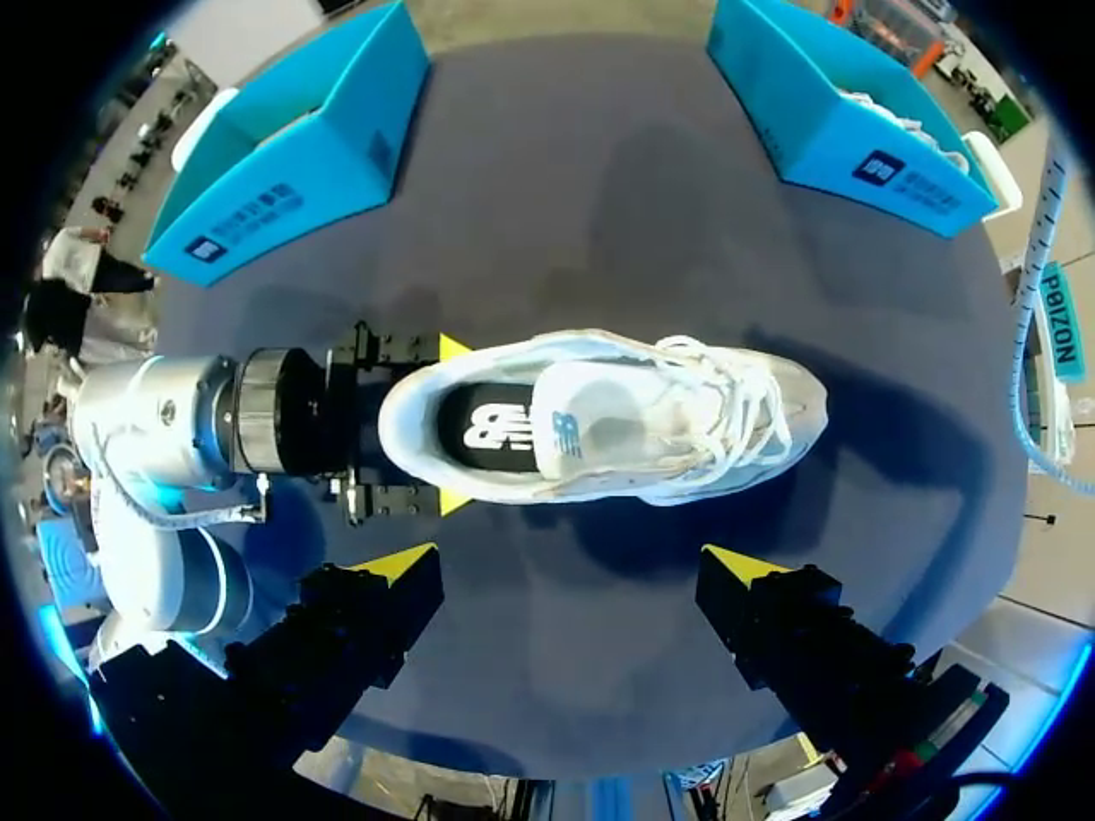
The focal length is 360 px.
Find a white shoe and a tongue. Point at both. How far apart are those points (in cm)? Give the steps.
White shoe: at (568, 414), depth ~ 18.9 cm
Tongue: at (603, 418), depth ~ 19.1 cm
Gap across the image ~ 1.8 cm
Depth gap = 19.1 - 18.9 = 0.2 cm
Total distance = sqrt(gap across the image**2 + depth gap**2) = sqrt(1.8**2 + 0.2**2) = 1.8 cm
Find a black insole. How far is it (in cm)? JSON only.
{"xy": [485, 431], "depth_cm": 22.9}
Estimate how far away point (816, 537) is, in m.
0.258
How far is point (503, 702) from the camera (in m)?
0.260
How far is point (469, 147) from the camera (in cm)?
28.3
